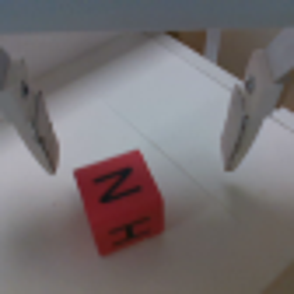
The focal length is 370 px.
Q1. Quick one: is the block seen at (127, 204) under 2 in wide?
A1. yes

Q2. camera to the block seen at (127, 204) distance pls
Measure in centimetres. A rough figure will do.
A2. The block seen at (127, 204) sits about 15 cm away.

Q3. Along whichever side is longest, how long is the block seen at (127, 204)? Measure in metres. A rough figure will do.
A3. Maybe 0.04 m.

